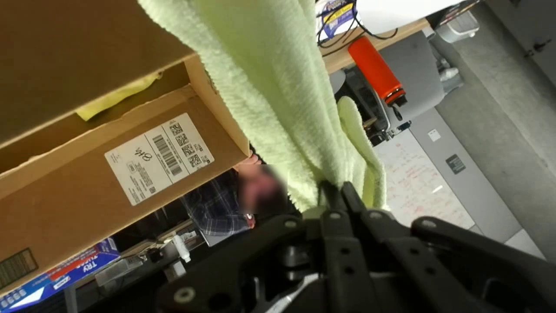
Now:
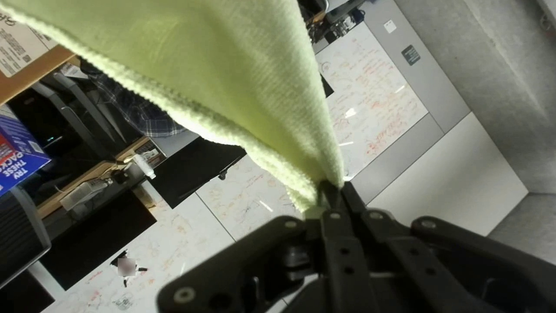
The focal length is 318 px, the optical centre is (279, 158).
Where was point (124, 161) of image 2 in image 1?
[164, 241]
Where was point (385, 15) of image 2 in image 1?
[429, 125]
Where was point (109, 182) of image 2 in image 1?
[144, 260]
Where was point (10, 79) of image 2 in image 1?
[134, 208]
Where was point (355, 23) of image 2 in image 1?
[400, 130]
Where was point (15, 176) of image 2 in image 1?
[84, 269]
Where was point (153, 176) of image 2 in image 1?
[187, 260]
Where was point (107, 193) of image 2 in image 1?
[140, 270]
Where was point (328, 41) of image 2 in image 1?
[373, 144]
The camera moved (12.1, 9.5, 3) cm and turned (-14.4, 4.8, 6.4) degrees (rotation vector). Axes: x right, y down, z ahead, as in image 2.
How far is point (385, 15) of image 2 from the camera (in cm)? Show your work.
In image 1: (429, 125)
Lens distortion: small
With the camera's turn undone = (429, 125) rotated by (14.4, -4.8, -6.4) degrees = (397, 27)
Disparity in x = 397 - 385 = 12 px
Pixels from centre = 397 - 279 = 118 px
Depth = (focal length · move right - pixels from centre · move ahead) / disparity = (318 · 12.1 - 118 · 3) / 12 = (3847.8 - 354) / 12 = 3493.8 / 12 = 291.2 cm
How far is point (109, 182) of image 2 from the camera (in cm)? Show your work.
In image 1: (144, 260)
Lens distortion: small
With the camera's turn undone = (144, 260) rotated by (14.4, -4.8, -6.4) degrees = (127, 194)
Disparity in x = 127 - 109 = 18 px
Pixels from centre = 127 - 279 = -152 px
Depth = (focal length · move right - pixels from centre · move ahead) / disparity = (318 · 12.1 - (-152) · 3) / 18 = (3847.8 - (-456)) / 18 = 4303.8 / 18 = 239.1 cm
